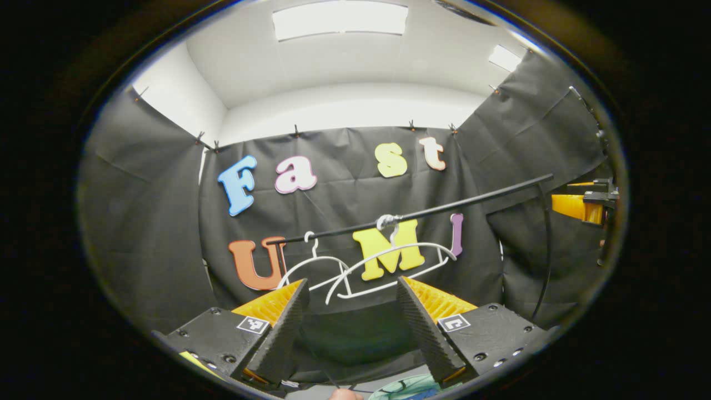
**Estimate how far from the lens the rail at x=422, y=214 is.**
343 mm

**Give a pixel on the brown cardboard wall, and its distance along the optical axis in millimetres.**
There isn't a brown cardboard wall in this view.

